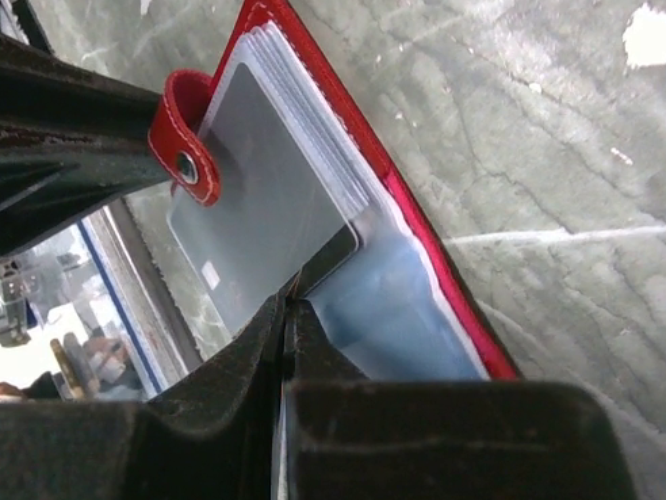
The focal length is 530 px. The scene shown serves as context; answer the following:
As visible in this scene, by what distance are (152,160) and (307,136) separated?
2.45 inches

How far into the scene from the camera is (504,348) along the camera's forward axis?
0.368 ft

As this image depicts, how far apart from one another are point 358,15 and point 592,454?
101 millimetres

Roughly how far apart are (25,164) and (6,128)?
0.042 feet

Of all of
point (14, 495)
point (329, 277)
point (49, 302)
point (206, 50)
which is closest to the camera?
point (14, 495)

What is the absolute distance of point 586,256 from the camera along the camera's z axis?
0.302 feet

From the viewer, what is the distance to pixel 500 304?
109 millimetres

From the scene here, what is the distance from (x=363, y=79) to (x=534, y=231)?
4.9cm

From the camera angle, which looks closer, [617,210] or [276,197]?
[617,210]

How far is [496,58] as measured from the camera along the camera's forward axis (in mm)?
92

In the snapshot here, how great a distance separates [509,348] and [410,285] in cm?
2.4

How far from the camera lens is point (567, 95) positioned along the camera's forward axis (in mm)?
85

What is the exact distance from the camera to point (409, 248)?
116 millimetres

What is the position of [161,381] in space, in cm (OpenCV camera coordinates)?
(-10.5, 8.1, 32.3)

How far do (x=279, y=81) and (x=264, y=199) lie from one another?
0.032 meters

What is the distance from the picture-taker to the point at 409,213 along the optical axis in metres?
0.115

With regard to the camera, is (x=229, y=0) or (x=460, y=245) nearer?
(x=460, y=245)

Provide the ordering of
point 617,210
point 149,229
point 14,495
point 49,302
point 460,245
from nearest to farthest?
point 14,495 → point 617,210 → point 460,245 → point 149,229 → point 49,302

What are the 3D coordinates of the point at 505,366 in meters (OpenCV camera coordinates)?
(0.036, 0.024, 0.112)

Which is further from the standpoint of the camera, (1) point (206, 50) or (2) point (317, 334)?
(1) point (206, 50)

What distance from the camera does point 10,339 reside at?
992 millimetres

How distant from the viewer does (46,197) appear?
0.170m

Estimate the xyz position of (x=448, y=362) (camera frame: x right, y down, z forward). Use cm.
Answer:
(2.5, 2.4, 11.6)
